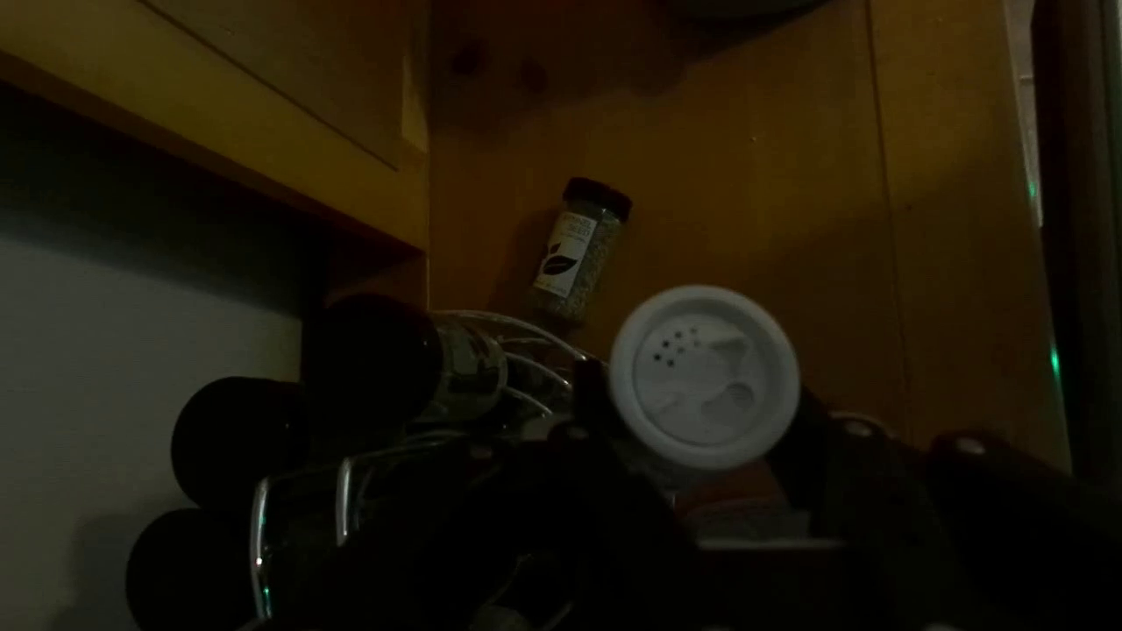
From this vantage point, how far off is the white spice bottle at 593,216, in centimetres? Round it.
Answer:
Roughly 40 cm.
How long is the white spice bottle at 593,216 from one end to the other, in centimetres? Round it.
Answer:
About 9 cm.
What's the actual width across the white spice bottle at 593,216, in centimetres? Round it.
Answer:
Around 4 cm, I'd say.
